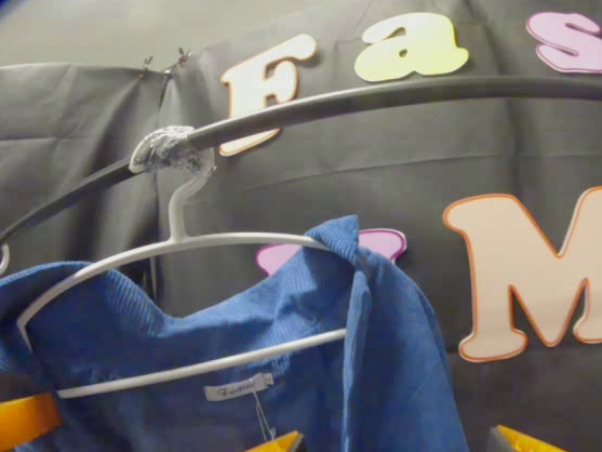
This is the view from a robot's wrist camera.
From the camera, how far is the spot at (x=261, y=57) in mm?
837
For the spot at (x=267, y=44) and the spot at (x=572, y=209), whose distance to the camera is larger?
spot at (x=267, y=44)
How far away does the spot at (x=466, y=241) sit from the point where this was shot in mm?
514
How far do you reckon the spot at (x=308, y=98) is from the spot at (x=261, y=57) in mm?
772
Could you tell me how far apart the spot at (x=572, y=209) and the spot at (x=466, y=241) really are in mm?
198
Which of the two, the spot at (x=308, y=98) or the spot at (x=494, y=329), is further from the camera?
spot at (x=494, y=329)
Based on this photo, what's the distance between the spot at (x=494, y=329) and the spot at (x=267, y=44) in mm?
953
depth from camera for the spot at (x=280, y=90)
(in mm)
774
